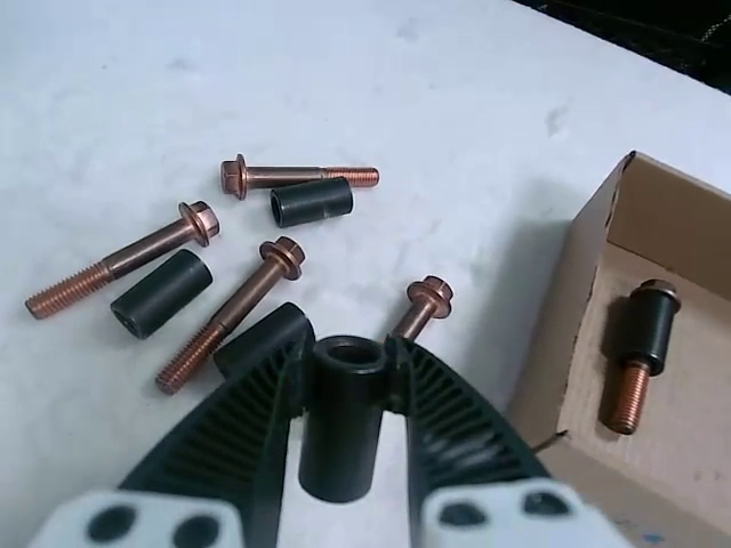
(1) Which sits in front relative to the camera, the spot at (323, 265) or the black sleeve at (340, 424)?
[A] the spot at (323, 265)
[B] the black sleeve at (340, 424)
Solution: B
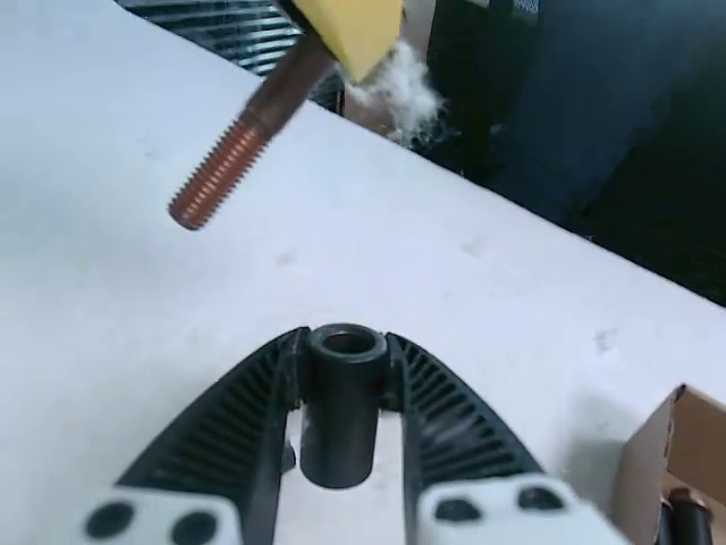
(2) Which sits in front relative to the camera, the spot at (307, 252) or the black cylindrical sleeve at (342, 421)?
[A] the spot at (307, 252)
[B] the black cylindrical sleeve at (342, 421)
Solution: B
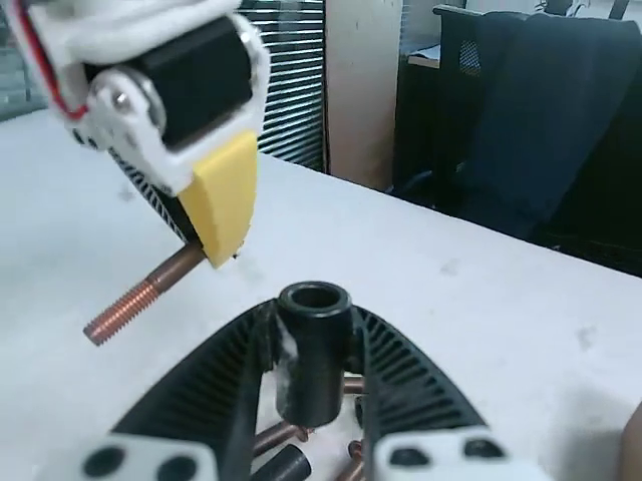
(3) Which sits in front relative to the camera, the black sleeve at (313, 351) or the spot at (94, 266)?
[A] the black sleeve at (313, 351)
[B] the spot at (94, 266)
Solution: A
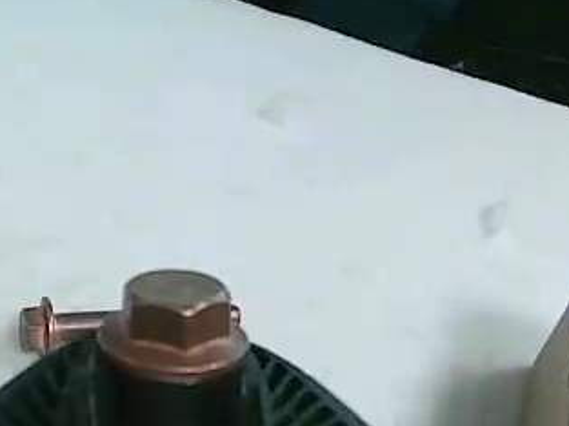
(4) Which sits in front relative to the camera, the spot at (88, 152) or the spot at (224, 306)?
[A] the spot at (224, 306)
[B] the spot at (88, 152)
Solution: A
